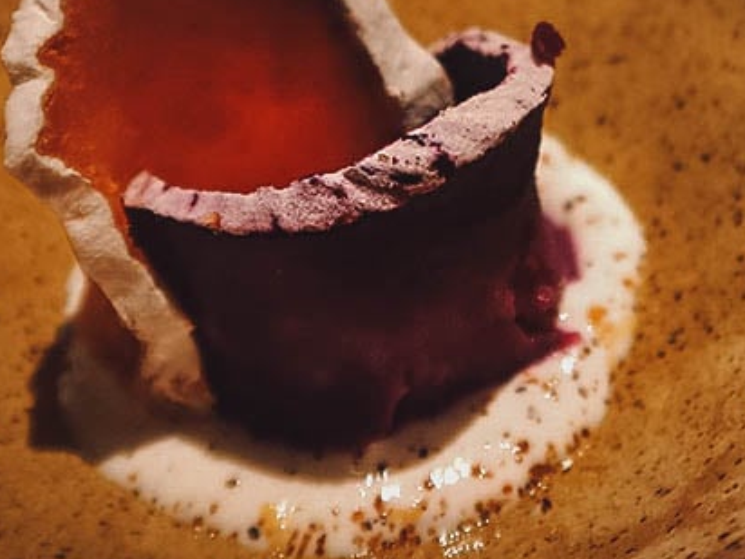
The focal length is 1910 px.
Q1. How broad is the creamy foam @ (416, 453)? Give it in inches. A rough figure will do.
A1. around 2 inches

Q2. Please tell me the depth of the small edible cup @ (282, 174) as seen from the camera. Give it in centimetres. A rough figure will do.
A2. around 17 centimetres

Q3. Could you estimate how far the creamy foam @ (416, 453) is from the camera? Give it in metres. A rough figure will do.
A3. around 0.17 metres

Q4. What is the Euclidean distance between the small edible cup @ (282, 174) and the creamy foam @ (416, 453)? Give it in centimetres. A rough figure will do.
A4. around 3 centimetres

